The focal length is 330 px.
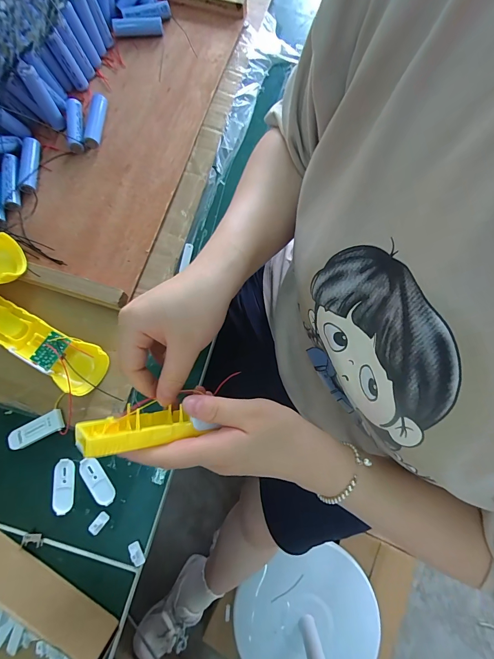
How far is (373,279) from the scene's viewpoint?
8.82 inches

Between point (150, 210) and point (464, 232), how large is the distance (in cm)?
33.6

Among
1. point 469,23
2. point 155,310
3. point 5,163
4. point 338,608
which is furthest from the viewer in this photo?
point 338,608

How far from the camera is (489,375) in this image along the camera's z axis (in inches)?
7.05

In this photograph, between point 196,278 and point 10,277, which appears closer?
point 196,278

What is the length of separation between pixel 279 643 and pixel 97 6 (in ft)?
4.193

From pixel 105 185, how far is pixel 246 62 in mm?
272

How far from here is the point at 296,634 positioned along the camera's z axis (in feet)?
2.654

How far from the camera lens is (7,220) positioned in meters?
0.379

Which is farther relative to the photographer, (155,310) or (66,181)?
(66,181)

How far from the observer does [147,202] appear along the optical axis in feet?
1.304

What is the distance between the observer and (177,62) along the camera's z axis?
0.450m

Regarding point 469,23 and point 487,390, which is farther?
point 487,390

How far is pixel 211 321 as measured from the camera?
266 millimetres

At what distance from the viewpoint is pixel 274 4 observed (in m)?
0.503

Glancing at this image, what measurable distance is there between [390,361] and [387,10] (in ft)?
0.639

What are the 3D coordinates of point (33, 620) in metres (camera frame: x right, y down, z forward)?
(-0.161, 0.218, 0.245)

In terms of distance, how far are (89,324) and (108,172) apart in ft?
0.633

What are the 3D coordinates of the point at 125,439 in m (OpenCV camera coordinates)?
(-0.086, 0.077, 0.229)

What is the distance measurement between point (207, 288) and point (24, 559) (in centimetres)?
30.3

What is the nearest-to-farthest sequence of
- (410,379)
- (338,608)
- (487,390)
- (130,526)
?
(487,390)
(410,379)
(130,526)
(338,608)

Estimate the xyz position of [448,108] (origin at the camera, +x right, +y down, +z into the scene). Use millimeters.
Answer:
(101, -110, 162)

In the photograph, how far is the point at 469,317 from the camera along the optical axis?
0.176 m
